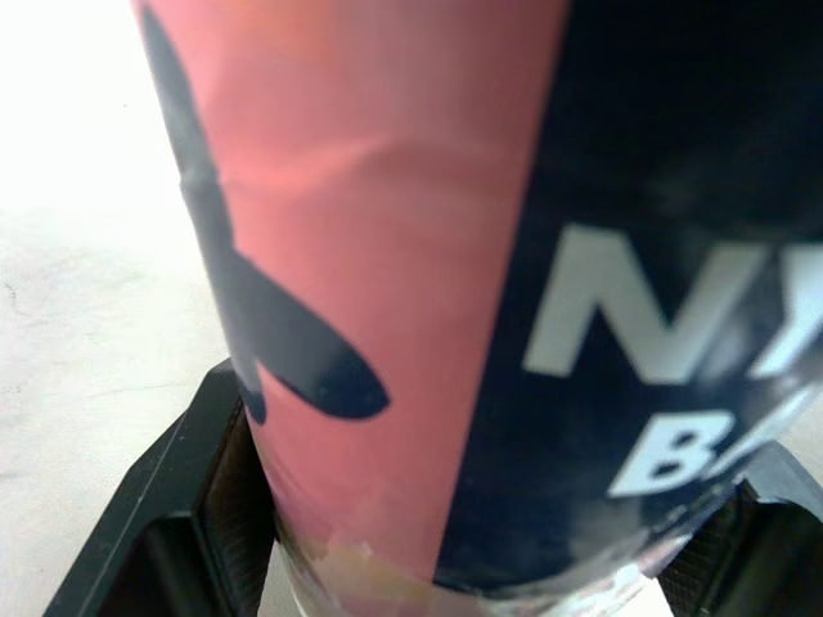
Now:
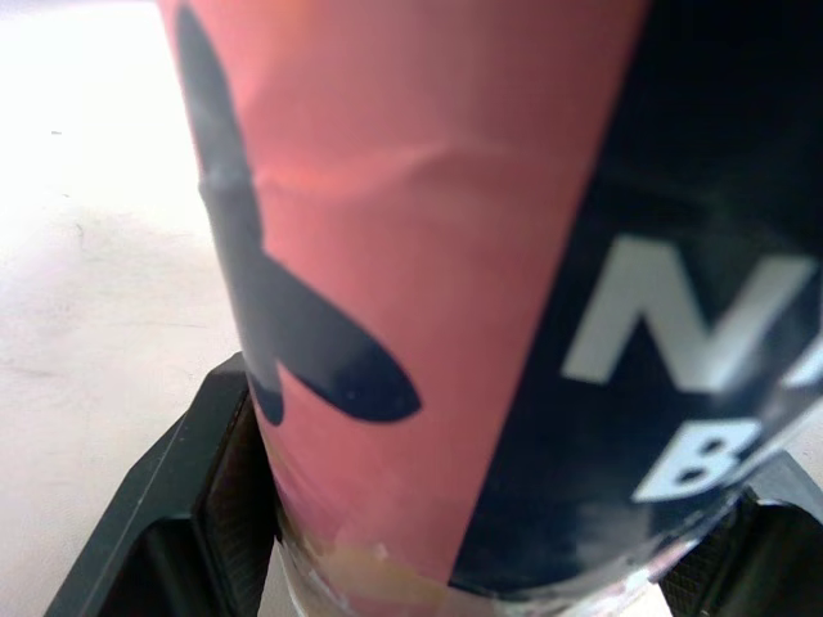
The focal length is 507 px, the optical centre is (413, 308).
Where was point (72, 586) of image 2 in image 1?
on the gripper
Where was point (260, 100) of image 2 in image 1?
moved
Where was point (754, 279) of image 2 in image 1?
moved
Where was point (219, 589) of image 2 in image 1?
on the gripper
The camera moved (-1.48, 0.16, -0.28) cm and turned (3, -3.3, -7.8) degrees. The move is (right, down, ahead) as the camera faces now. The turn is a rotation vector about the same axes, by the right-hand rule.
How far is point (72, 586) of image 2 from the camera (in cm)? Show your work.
Match in image 1: it moves with the camera, so can't triangulate
Depth: about 5.2 cm
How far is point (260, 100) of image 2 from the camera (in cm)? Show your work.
Match in image 1: it moved, so can't triangulate
Depth: about 4.1 cm
